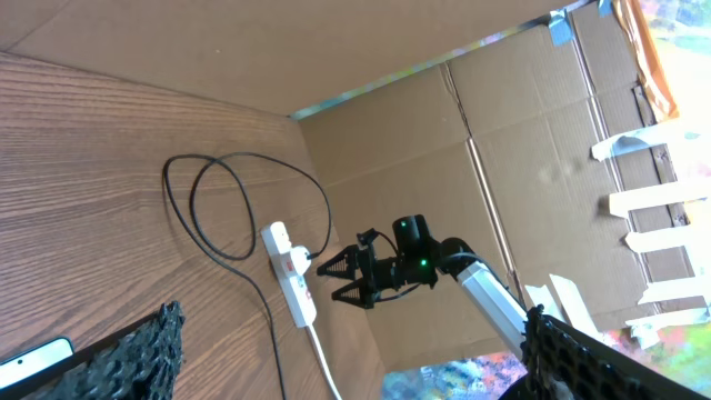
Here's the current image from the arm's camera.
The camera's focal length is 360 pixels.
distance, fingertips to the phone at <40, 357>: 336 millimeters
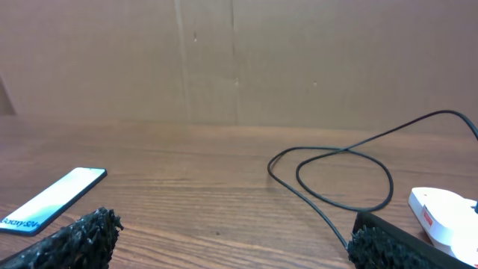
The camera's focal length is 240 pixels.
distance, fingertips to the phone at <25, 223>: 414 millimeters
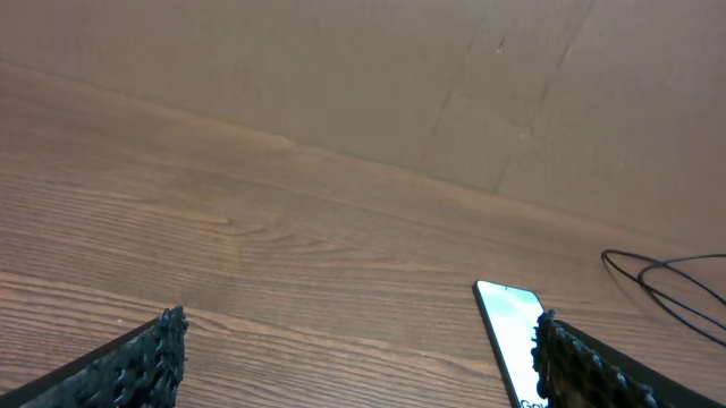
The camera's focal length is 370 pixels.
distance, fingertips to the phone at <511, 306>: 337 millimeters
